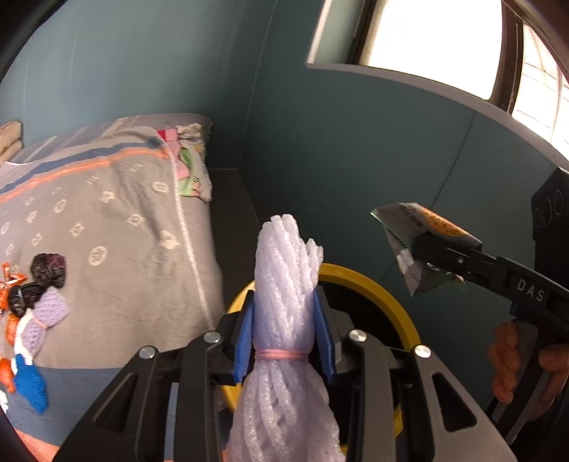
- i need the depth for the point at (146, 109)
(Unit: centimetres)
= 110.5
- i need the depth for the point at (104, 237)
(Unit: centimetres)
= 33.3
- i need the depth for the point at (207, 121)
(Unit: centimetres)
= 125.7
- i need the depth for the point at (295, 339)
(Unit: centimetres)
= 10.1
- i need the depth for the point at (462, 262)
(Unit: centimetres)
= 10.7
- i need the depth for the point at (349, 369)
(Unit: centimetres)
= 6.8
